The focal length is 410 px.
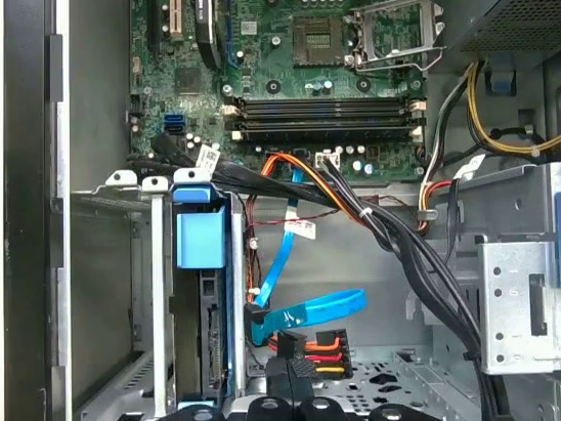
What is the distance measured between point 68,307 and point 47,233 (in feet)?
0.115

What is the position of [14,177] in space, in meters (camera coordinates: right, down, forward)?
(-0.118, -0.015, 0.174)

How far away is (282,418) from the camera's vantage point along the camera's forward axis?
0.339ft

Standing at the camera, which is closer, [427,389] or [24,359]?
[24,359]

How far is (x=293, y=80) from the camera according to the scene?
34.1 centimetres

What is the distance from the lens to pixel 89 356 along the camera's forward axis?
0.241m

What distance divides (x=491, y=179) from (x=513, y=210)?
0.072 feet

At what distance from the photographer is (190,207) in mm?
196

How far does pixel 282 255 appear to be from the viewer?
0.280 meters

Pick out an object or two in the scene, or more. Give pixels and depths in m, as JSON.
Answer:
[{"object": "black power connector", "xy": [294, 344], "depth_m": 0.167}, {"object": "drive cage", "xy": [157, 309], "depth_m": 0.193}]

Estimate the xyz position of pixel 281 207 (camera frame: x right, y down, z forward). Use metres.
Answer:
(0.000, -0.002, 0.348)

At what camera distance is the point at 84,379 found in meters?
0.228

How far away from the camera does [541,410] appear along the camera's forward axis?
20.4cm

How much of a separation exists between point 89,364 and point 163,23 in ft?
0.880

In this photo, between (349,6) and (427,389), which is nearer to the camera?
(427,389)

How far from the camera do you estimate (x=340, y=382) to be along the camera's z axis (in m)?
0.295

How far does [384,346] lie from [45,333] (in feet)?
0.884

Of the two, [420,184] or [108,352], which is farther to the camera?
[420,184]
